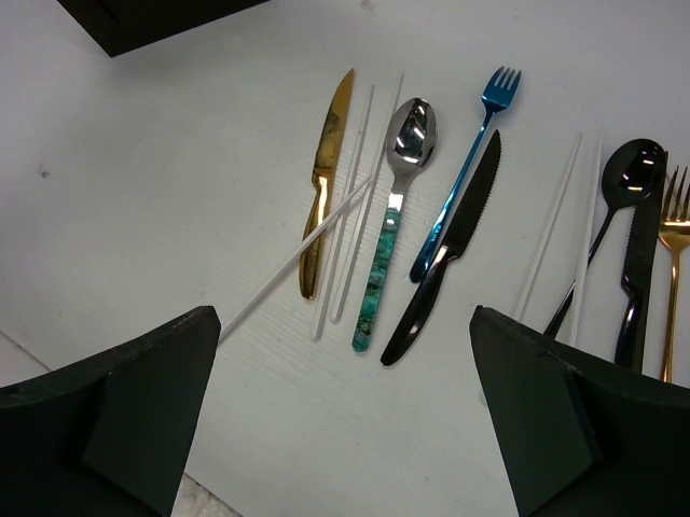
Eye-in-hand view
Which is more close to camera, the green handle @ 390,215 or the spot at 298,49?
the green handle @ 390,215
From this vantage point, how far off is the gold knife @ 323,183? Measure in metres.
0.363m
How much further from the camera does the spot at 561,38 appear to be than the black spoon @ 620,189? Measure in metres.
0.054m
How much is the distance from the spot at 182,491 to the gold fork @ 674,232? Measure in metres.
0.416m
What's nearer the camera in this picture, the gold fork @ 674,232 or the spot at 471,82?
the gold fork @ 674,232
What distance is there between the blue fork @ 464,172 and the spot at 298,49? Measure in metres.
0.204m
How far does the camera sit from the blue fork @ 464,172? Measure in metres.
0.344m
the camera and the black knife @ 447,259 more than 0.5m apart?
no
